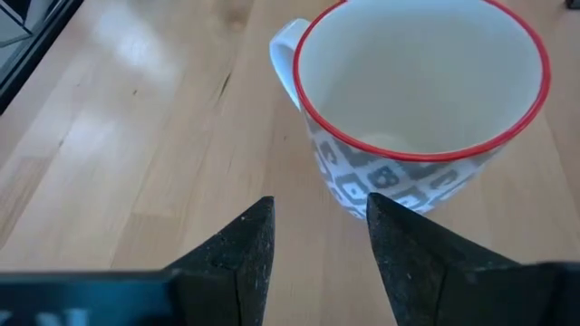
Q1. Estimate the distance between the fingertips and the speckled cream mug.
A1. 8.5 centimetres

